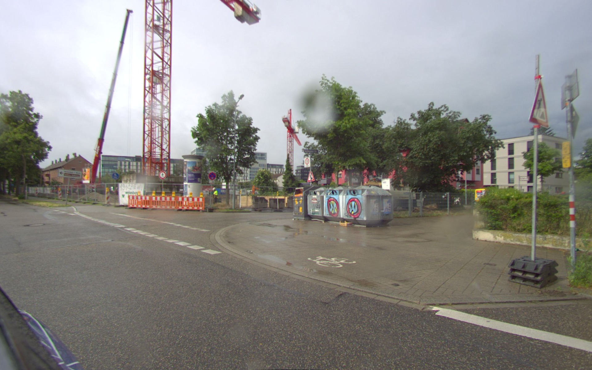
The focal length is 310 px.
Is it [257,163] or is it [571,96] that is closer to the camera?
[571,96]

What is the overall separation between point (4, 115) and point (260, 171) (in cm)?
4349

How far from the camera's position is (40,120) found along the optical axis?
51.7 meters

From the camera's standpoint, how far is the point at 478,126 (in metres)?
18.8

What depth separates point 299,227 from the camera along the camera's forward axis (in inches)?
500

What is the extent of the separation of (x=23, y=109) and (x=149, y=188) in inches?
1528

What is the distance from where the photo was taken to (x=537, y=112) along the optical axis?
15.9 ft

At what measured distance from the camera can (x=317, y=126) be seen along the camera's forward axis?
1668cm

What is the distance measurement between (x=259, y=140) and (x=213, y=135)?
408 centimetres

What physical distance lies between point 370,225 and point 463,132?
11710 mm

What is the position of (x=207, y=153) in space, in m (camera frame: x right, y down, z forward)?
(-6.42, -2.28, 23.64)

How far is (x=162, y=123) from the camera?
109ft

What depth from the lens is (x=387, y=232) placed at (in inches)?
409

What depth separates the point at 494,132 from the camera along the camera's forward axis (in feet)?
65.0

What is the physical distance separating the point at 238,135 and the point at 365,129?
11.2 metres

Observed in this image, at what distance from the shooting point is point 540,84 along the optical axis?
483cm

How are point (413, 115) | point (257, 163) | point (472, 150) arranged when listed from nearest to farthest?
point (472, 150) < point (413, 115) < point (257, 163)

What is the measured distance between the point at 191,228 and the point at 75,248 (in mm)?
4847

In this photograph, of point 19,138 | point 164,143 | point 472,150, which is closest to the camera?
point 472,150

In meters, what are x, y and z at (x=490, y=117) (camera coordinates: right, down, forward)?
(12.24, -3.99, 18.94)

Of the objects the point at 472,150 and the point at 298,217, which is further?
the point at 472,150

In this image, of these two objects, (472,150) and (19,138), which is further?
(19,138)

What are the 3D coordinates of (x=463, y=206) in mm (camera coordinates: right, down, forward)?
(12676, 1625, 22688)
